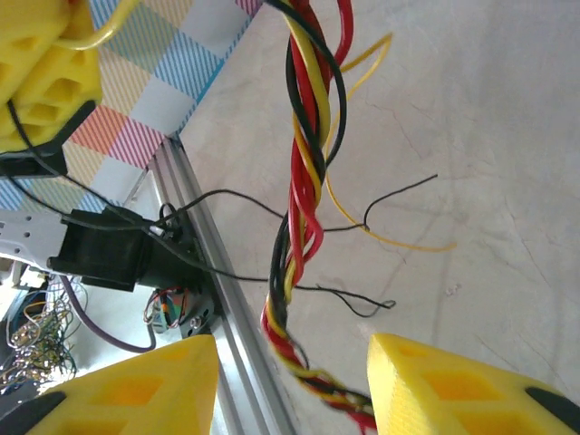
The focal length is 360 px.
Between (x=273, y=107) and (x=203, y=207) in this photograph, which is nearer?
(x=273, y=107)

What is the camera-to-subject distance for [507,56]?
0.831 feet

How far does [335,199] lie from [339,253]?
0.051m

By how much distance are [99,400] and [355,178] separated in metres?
0.282

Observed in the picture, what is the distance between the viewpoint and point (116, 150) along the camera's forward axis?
65.5 cm

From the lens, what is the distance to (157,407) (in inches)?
2.36

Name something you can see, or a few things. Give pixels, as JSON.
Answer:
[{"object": "twisted cables", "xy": [301, 195]}]

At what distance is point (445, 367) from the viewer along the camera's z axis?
0.234 feet

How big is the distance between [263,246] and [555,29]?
29.5 centimetres

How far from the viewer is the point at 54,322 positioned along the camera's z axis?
0.723 meters

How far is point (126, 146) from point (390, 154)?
20.89 inches

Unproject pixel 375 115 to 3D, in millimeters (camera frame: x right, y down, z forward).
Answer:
(82, -94, 324)

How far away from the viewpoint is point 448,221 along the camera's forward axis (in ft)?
0.816

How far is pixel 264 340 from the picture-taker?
1.119 ft

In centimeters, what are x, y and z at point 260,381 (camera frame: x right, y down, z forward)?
(-2.3, 14.8, 32.4)

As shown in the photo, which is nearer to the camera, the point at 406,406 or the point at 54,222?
the point at 406,406

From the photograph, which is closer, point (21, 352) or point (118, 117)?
point (118, 117)

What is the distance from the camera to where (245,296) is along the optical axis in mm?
379
